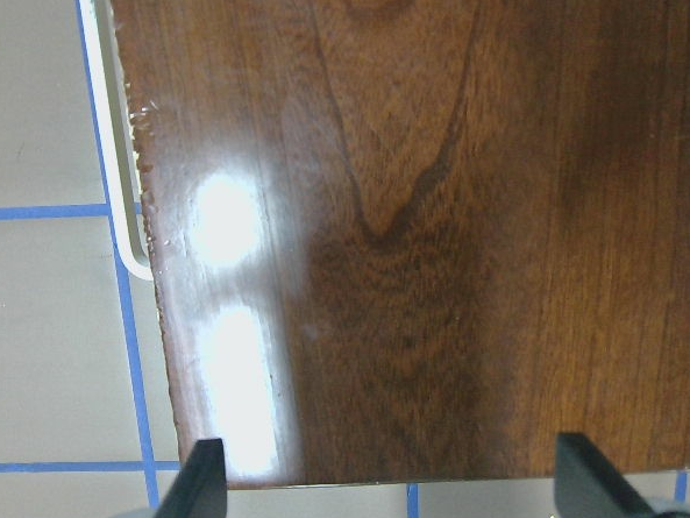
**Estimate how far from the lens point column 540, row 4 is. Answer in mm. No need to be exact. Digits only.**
202

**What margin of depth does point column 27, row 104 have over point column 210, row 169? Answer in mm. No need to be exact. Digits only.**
205

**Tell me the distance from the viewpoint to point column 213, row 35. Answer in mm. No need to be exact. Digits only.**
210

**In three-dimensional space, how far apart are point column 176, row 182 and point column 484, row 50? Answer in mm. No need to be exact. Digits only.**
134

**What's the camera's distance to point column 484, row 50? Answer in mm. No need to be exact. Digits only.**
207

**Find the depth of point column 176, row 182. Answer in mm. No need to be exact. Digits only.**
224

